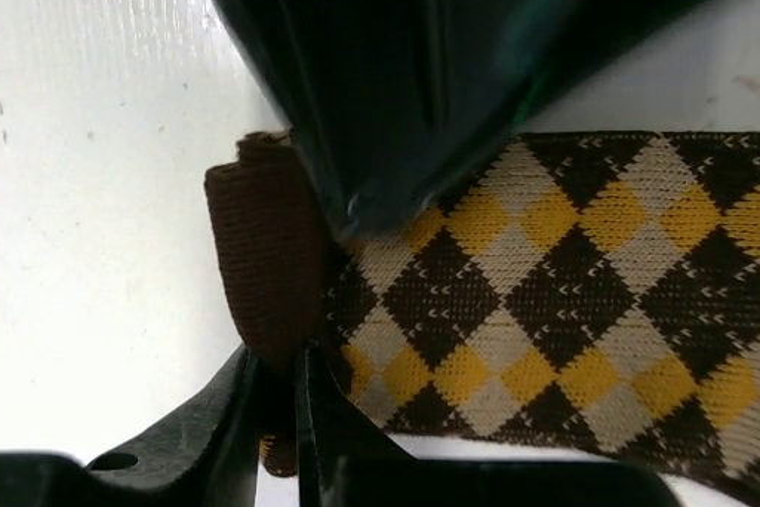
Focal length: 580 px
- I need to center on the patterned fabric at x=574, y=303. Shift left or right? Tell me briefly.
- Hmm, right.
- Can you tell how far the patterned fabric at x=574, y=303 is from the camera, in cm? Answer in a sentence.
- I'd estimate 14 cm.
